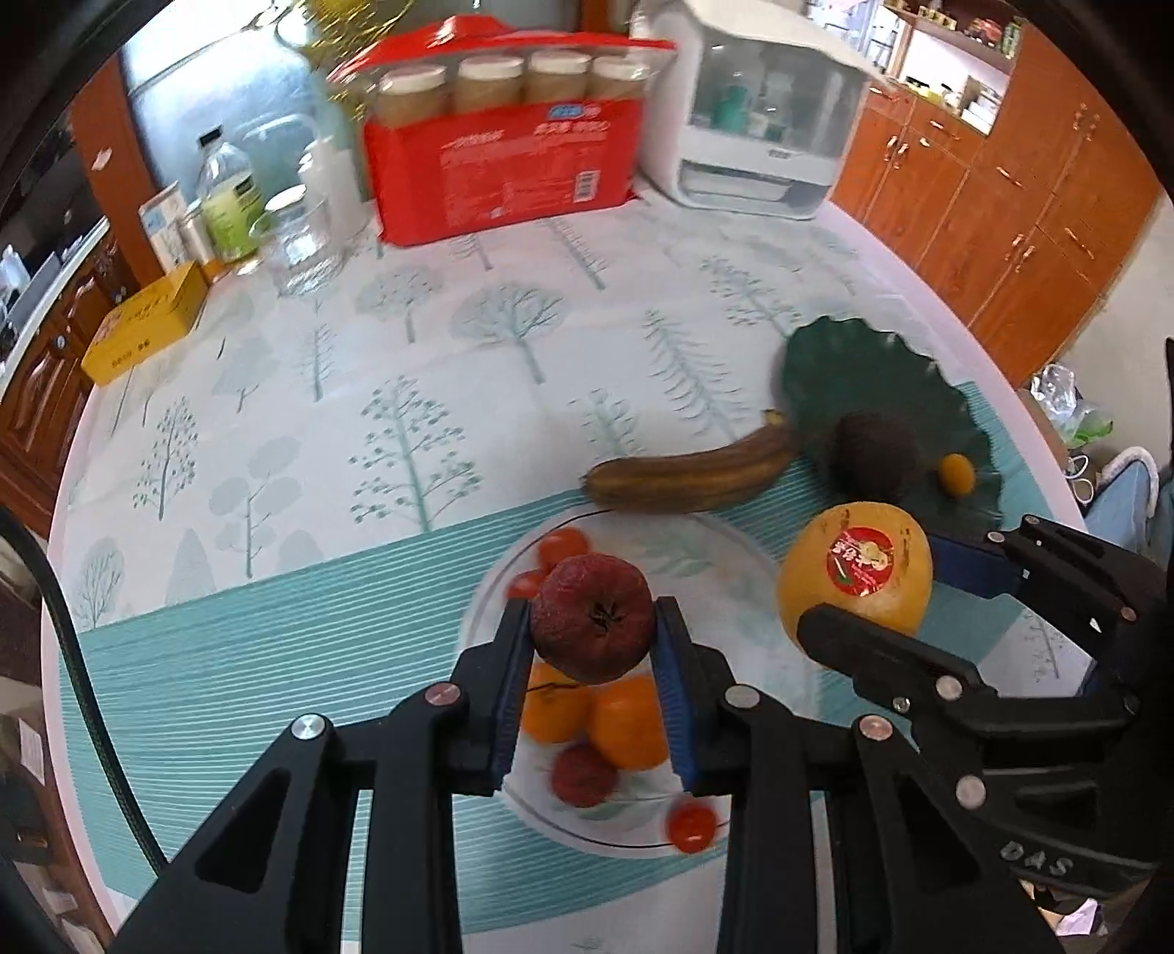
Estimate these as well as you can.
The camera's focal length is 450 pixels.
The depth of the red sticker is 0.108 metres.
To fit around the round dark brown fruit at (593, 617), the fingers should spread 0.031 metres.
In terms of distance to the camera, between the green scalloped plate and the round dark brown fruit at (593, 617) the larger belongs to the green scalloped plate.
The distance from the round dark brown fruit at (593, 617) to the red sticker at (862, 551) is 0.076 metres.
